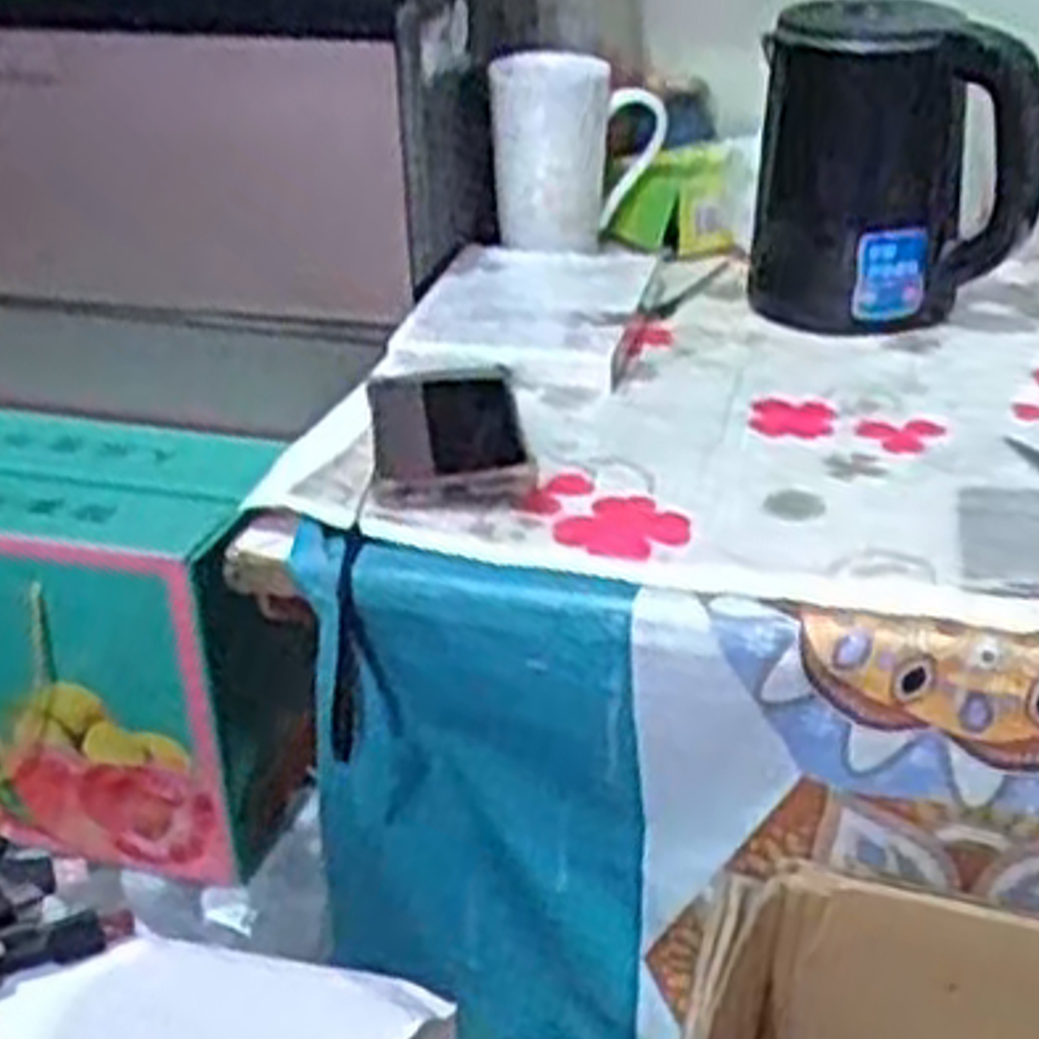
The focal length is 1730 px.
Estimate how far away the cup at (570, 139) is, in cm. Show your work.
Edge pixels: (578, 52), (578, 253)
Actual size ≈ 13.2 cm
Size in pixels = 253 - 52 = 201 px
Distance from the camera = focal length · actual size / size in pixels = 1730 · 13.2 / 201 = 113.6 cm
